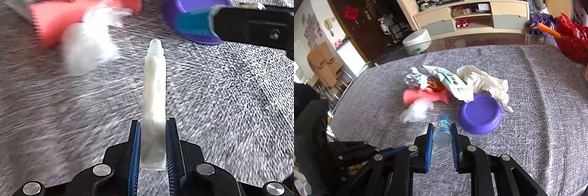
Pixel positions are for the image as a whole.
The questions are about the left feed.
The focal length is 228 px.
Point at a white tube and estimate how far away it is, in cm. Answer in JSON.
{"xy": [154, 97], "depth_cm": 12.6}
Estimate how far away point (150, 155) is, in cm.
11.4
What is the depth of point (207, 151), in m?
0.146
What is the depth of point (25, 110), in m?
0.144
